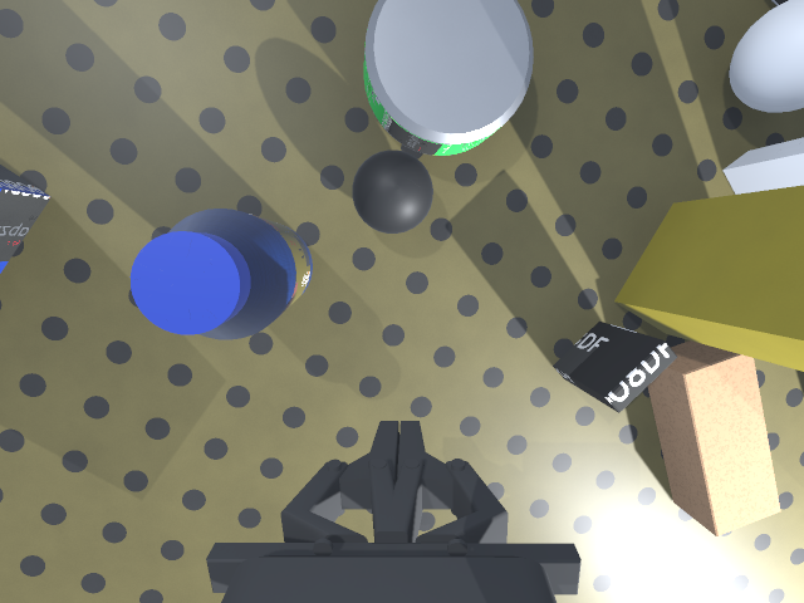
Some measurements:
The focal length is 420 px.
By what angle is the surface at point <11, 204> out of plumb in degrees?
0
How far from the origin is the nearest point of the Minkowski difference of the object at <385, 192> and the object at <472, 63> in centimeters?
0.8
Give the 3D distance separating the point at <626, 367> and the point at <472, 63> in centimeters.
17.2
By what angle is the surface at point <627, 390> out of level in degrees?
1
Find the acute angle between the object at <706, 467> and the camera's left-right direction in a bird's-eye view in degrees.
73
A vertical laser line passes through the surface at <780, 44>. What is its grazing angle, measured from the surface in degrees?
28
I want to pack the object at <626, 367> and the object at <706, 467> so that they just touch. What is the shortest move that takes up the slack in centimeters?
2.8
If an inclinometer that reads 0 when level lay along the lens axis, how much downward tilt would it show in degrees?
80
